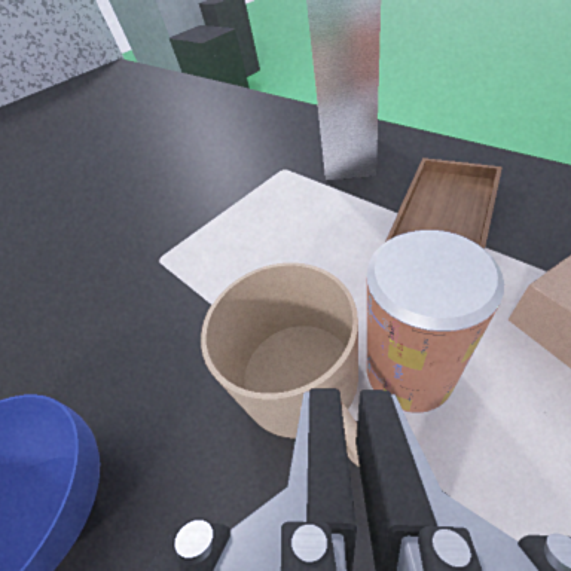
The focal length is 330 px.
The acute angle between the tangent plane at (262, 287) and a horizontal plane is 89 degrees.
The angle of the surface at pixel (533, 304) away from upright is 0 degrees.
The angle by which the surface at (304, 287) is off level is 89 degrees.
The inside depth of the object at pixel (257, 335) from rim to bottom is 3.1 inches.
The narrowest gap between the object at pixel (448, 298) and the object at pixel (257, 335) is 0.2 inches.
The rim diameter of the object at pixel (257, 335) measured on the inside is 3.7 inches.
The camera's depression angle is 49 degrees.
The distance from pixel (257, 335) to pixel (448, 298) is 6.7 inches.
